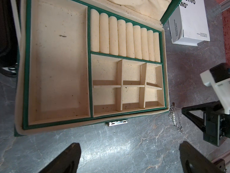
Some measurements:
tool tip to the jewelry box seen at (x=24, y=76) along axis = 4 centimetres
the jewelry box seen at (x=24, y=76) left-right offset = 11 centimetres to the left
